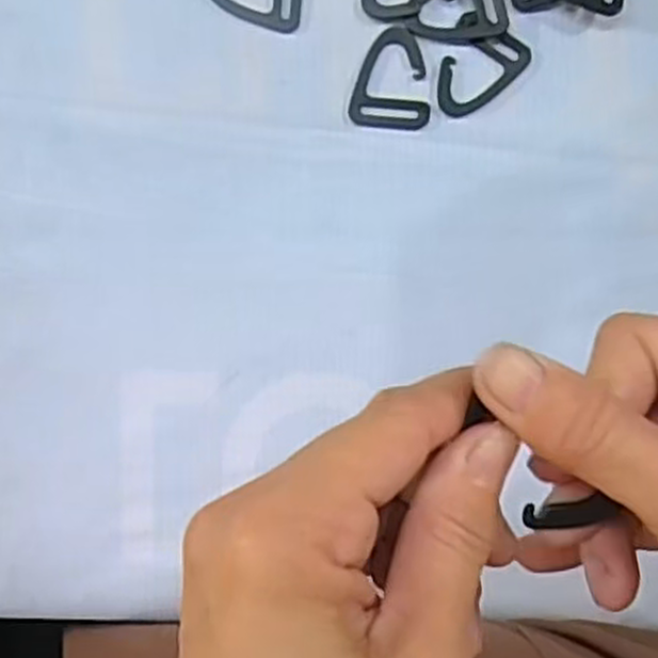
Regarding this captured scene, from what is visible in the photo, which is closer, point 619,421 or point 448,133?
point 619,421

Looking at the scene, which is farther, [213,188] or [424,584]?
[213,188]

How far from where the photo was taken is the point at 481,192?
38.0cm

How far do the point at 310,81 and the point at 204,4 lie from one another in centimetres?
5.9

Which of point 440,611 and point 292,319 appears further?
point 292,319

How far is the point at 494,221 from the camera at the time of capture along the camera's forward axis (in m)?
0.380

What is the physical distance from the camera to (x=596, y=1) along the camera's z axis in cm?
36.3

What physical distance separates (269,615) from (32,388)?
0.896ft

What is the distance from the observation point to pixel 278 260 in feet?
1.267

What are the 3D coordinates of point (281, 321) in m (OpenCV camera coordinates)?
(-0.023, -0.004, 0.387)

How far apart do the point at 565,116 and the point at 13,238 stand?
0.264 metres

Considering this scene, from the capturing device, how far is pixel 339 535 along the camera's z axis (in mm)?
166

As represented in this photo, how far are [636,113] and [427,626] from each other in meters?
0.286

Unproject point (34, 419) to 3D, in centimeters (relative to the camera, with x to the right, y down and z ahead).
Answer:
(-14.3, 4.4, 39.9)

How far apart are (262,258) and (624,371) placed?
22.0 centimetres

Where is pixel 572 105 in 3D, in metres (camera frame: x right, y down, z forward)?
(0.111, -0.102, 0.376)

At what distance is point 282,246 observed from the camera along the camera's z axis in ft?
1.265

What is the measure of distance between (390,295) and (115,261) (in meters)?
0.131

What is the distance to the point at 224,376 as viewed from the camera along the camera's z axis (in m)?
0.391

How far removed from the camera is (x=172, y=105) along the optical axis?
1.243 ft

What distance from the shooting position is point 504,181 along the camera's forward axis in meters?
0.379
